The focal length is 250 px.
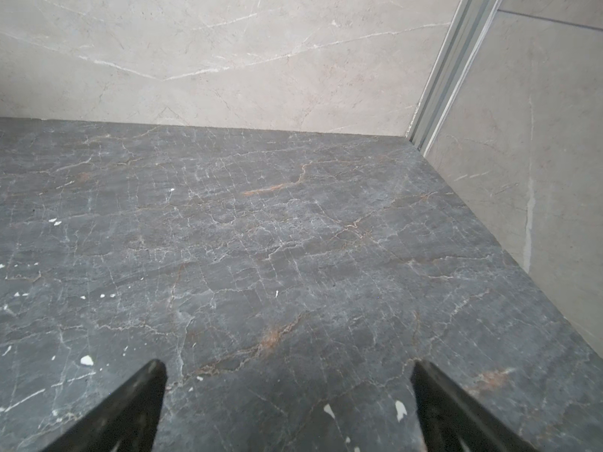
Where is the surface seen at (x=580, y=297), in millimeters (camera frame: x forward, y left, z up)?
(277, -294, -70)

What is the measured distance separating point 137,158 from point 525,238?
0.501 m

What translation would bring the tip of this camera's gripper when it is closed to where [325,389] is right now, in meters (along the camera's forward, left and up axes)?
(0.074, -0.018, -0.051)

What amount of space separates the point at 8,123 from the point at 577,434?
667mm

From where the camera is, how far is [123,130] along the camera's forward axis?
363mm

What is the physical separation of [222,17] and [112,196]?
0.265m

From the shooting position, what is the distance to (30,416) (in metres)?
0.139

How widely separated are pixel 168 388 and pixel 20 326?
0.116 m

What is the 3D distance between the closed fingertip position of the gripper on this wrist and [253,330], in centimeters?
10.2

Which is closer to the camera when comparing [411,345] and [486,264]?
[411,345]

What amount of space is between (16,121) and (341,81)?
48.0 cm

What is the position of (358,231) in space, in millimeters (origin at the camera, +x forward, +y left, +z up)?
(277, -61, -5)

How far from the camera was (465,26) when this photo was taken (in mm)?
373

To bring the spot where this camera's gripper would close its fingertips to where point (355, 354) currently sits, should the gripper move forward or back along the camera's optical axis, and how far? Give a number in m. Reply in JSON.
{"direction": "forward", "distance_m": 0.092}

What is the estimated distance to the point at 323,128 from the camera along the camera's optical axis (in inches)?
17.76

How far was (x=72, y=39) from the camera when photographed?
1.077 feet

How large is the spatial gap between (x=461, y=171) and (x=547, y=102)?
0.129 metres

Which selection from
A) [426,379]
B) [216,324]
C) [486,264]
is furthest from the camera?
[486,264]

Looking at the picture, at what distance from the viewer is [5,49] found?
0.323m

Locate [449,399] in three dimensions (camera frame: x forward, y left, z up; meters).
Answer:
(0.073, -0.042, -0.046)

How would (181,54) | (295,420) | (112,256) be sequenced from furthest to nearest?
(181,54) > (112,256) > (295,420)

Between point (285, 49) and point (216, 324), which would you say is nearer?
point (216, 324)

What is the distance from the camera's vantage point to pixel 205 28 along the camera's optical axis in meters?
0.345

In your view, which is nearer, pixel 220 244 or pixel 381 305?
pixel 381 305

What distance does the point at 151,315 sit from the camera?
0.612ft

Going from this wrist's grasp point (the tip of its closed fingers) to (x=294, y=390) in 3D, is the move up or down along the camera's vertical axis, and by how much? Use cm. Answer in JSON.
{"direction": "down", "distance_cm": 5.0}

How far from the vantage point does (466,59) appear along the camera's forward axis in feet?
1.281
